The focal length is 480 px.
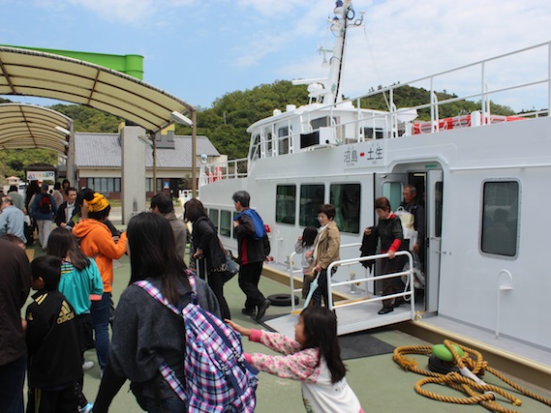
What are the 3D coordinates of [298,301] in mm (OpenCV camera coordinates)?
(390, 1586, 7992)

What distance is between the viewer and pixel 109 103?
12.6 metres

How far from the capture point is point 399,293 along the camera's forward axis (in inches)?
243

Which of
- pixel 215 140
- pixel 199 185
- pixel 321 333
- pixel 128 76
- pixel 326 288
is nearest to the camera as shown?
pixel 321 333

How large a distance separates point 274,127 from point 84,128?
66.0 meters

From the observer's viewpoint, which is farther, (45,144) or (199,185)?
(45,144)

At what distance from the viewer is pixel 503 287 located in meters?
5.28

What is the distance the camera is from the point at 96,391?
4.53 metres

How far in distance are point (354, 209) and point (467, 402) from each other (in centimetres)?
407

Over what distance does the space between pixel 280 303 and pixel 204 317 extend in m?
5.76

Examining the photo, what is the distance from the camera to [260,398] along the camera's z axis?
14.6 ft

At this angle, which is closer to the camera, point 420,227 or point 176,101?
point 420,227

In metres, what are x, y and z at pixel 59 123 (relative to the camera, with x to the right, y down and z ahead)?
(-8.42, -3.25, 18.77)

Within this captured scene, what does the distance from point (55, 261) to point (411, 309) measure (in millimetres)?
4407

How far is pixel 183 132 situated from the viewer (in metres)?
68.1

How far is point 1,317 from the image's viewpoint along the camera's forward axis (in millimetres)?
2704

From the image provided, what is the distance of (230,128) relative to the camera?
6415cm

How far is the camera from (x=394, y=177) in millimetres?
6993

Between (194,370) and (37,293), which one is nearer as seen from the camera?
(194,370)

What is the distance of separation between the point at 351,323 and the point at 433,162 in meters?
2.41

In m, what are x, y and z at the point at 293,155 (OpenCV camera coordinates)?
(0.37, -1.03, 9.64)

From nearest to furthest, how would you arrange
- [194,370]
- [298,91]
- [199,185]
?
[194,370], [199,185], [298,91]

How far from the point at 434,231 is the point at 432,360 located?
1.81 metres
